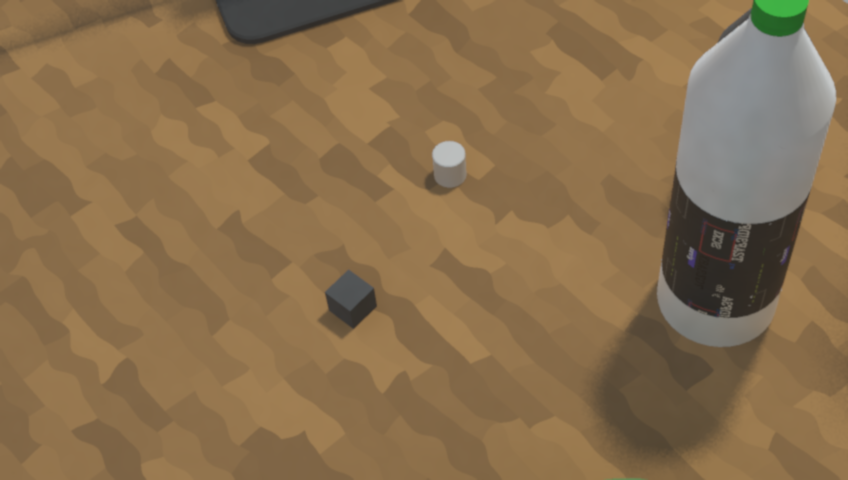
Which is farther from the spot the photo was taken from, the cylinder near (449, 164) or the bottle near (743, 175)? Tell me briefly. Looks like the cylinder.
Based on this photo, what's the distance between the bottle near (743, 175) and the cube near (351, 299), in millimeters? A rough figure will do. Tell me briefly. Roughly 315 mm.
Guess how far the cube near (351, 299) is from the lens. In millimeters, please. A rough figure will do. Tell me briefly. Roughly 991 mm from the viewpoint.
